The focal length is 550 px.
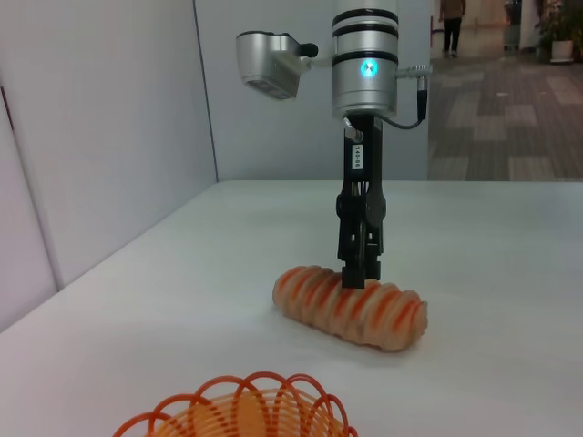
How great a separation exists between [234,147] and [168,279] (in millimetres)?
392

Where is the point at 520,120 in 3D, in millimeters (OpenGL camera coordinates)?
(1186, 508, -2825)

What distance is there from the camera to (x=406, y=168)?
2.935ft

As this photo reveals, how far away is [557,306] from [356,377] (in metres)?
0.197

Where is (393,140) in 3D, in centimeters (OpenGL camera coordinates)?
(17.1, 12.8, -88.2)

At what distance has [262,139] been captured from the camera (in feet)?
3.044

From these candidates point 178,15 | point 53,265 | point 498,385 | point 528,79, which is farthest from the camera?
point 528,79

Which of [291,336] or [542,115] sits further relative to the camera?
[542,115]

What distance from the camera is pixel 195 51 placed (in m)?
0.864

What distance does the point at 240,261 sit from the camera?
2.062 ft

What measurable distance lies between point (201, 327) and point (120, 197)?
0.267m

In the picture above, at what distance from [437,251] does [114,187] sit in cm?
39.1

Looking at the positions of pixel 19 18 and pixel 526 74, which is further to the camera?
pixel 526 74

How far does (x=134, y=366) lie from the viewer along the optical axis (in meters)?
0.455

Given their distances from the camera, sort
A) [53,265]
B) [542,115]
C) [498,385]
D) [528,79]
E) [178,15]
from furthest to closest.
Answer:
[528,79], [542,115], [178,15], [53,265], [498,385]

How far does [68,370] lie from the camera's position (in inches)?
18.10

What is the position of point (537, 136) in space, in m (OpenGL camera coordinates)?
(1.135, 0.384, -2.521)

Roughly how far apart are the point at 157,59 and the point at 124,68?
0.079m

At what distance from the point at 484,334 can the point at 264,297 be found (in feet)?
0.670

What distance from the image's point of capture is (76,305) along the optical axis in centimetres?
56.6

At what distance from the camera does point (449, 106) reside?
129.68 inches

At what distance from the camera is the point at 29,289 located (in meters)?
0.567

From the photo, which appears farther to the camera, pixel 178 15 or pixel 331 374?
pixel 178 15
